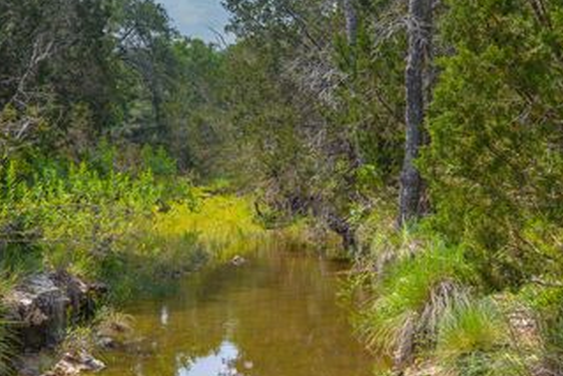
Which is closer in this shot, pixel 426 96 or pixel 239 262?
pixel 426 96

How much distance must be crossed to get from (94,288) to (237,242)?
11.4 metres

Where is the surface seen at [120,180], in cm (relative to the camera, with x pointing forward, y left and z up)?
(1440, 292, 13)

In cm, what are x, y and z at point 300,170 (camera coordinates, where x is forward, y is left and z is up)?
(2029, -47, 44)

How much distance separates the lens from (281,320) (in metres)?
13.0

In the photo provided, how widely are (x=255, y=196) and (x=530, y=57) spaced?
19.8 meters

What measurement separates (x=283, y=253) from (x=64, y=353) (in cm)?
1285

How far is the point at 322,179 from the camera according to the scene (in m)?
18.2

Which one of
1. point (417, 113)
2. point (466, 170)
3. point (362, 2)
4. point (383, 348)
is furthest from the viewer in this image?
point (362, 2)

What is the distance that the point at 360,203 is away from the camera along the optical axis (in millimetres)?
16336

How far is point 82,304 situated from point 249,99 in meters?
13.8

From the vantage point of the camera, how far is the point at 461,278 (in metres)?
7.69

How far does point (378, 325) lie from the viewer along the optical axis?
33.8 feet

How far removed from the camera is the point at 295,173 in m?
20.7

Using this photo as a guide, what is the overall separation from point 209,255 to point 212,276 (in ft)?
7.00

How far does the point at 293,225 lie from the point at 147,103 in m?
25.6

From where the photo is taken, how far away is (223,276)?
17903mm

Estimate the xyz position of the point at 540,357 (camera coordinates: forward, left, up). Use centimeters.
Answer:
(659, -205, -135)

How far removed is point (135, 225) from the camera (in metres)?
14.3

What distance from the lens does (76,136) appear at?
69.7 feet

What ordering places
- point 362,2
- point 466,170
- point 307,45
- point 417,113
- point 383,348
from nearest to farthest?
point 466,170
point 383,348
point 417,113
point 362,2
point 307,45

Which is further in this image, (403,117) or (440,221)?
(403,117)
